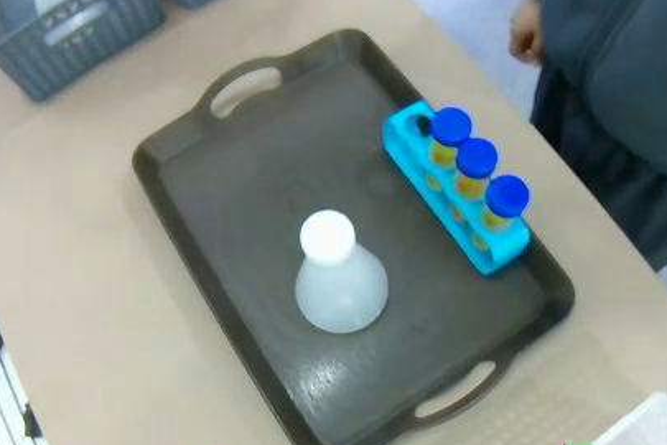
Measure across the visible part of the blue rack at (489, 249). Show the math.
Physical size ≈ 17.4 cm
Opposite edges: (394, 115), (512, 260)
Size in the image = √((512 - 394)² + (260 - 115)²) = 187 px
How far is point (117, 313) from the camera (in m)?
0.550
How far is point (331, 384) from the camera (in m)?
0.527
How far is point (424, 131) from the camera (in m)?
0.552
